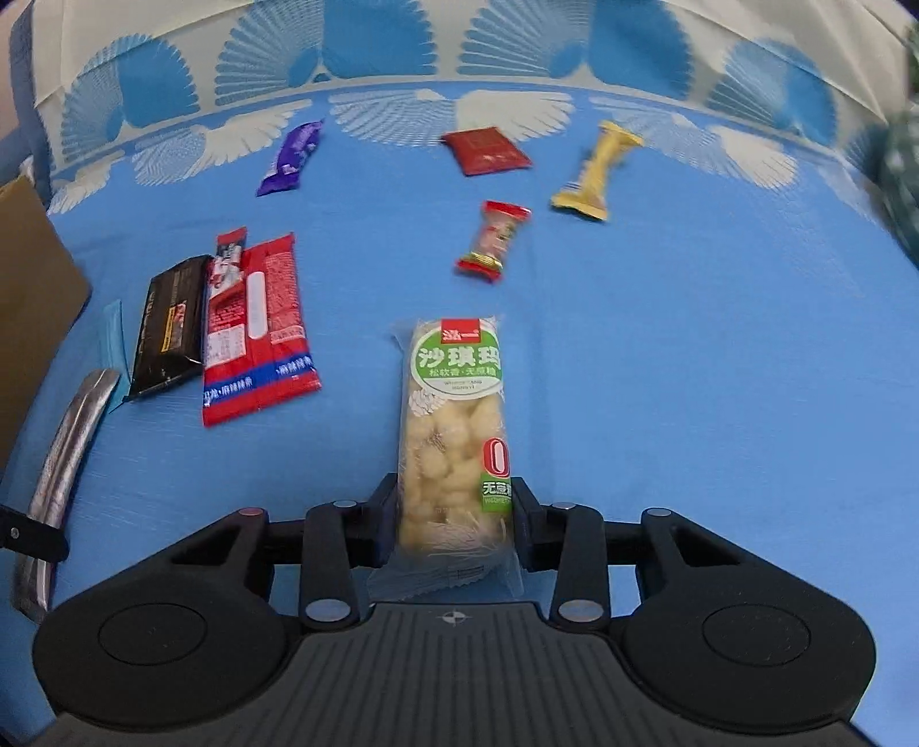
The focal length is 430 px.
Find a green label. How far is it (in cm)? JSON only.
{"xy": [458, 360], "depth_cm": 15.6}
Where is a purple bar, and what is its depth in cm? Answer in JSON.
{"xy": [291, 159], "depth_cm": 30.2}
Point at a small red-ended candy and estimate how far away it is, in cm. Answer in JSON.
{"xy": [493, 242], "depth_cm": 24.3}
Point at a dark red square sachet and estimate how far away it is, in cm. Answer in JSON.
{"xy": [486, 150], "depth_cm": 30.6}
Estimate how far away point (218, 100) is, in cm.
37.5
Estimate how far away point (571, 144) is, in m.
0.331
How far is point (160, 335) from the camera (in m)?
0.202
